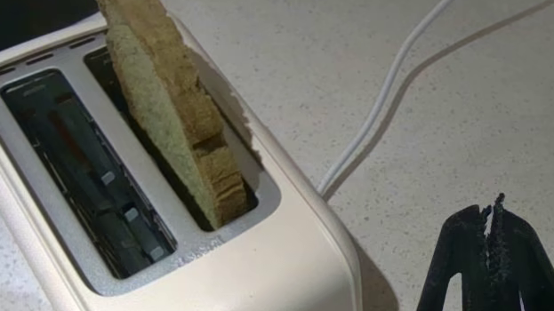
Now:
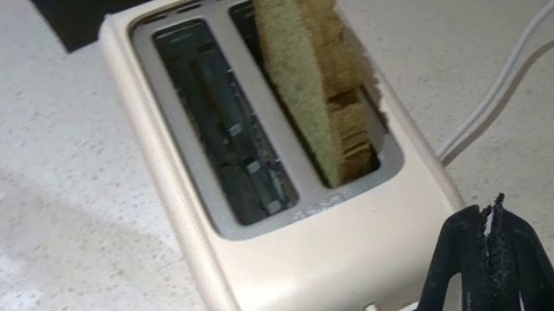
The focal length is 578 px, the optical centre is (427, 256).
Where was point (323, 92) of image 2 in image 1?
[187, 139]
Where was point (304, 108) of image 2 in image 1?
[176, 152]
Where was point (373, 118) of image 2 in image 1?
[245, 157]
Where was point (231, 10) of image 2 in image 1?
[86, 58]
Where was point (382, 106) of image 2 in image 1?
[254, 144]
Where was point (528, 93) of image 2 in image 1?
[410, 112]
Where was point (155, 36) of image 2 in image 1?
[3, 91]
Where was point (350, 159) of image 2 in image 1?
[225, 201]
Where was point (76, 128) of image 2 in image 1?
out of view
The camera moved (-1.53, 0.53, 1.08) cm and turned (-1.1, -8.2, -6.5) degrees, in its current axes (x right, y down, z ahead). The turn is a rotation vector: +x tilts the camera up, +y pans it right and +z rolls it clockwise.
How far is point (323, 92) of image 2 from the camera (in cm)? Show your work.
Match in image 1: (187, 139)
Lens distortion: small
With the camera's turn undone = (187, 139) rotated by (1.1, 8.2, 6.5) degrees = (293, 112)
Shift in x = 293 - 323 = -30 px
Pixels from centre = 293 - 427 = -134 px
Depth = (focal length × move right - pixels from centre × move ahead) / shift = (578 × (-1.53) - (-134) × 1.08) / (-30) = (-884.34 - (-144.72)) / (-30) = -739.62 / (-30) = 24.7 cm
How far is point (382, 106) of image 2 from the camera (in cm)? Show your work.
Match in image 1: (254, 144)
Lens distortion: small
With the camera's turn undone = (254, 144) rotated by (1.1, 8.2, 6.5) degrees = (354, 122)
Shift in x = 354 - 382 = -28 px
Pixels from centre = 354 - 427 = -73 px
Depth = (focal length × move right - pixels from centre × move ahead) / shift = (578 × (-1.53) - (-73) × 1.08) / (-28) = (-884.34 - (-78.84)) / (-28) = -805.5 / (-28) = 28.8 cm
